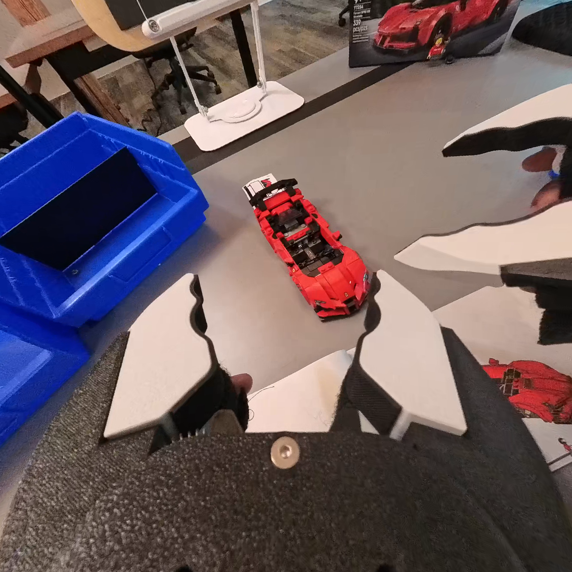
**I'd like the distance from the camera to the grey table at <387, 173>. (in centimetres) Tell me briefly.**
The distance from the camera to the grey table at <387, 173> is 33.1 centimetres.

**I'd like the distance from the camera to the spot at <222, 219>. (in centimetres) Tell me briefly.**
The distance from the camera to the spot at <222, 219> is 34.7 centimetres.

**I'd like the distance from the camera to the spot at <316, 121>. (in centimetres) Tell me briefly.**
The distance from the camera to the spot at <316, 121> is 43.0 centimetres.

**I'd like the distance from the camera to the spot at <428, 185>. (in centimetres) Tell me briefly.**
The distance from the camera to the spot at <428, 185> is 30.6 centimetres.

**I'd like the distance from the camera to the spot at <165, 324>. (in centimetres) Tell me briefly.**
The distance from the camera to the spot at <165, 324> is 8.9 centimetres.

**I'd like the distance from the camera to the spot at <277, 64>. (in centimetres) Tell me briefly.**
The distance from the camera to the spot at <277, 64> is 226.9 centimetres.

